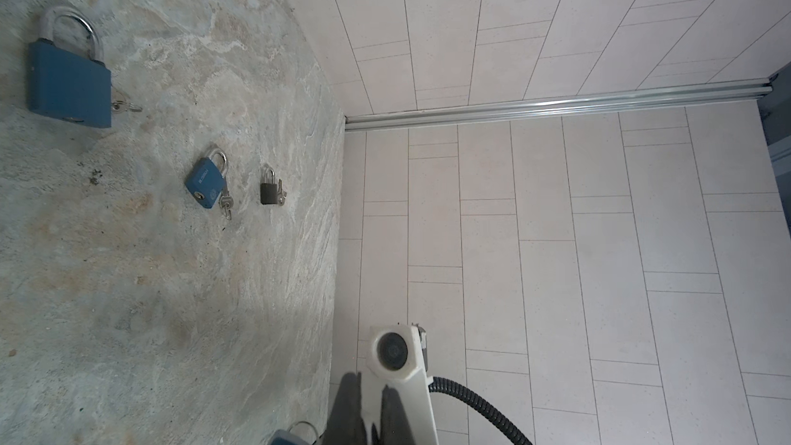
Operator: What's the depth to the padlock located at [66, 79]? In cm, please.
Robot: 20.6 centimeters
